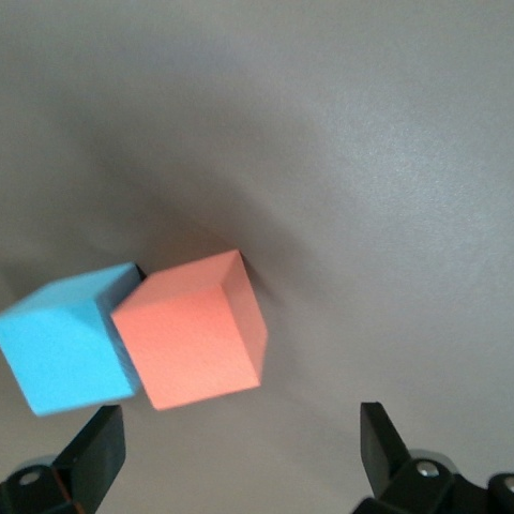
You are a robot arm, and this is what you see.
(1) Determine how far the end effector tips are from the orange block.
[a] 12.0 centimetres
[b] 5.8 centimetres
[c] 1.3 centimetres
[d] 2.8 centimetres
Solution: b
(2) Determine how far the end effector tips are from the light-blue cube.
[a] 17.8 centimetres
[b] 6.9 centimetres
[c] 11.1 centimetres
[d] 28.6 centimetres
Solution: c
